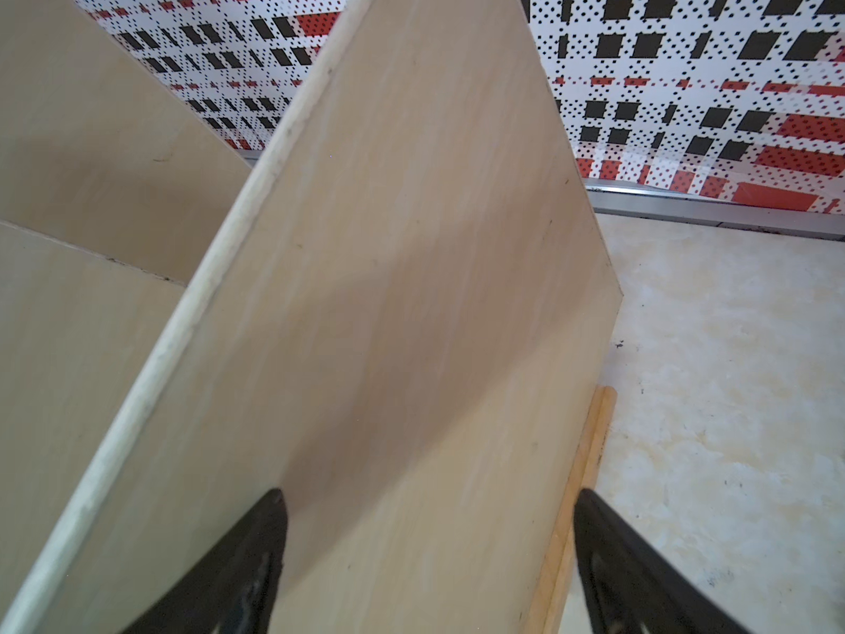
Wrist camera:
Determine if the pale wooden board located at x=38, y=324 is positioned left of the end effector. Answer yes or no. Yes.
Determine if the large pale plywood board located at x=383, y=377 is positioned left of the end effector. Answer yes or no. Yes.
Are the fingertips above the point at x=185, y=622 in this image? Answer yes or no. Yes.
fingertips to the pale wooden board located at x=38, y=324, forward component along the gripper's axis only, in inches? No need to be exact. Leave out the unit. 4
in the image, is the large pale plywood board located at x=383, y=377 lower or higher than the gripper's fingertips Higher.
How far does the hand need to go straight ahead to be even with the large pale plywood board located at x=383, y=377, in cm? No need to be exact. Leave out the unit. 4
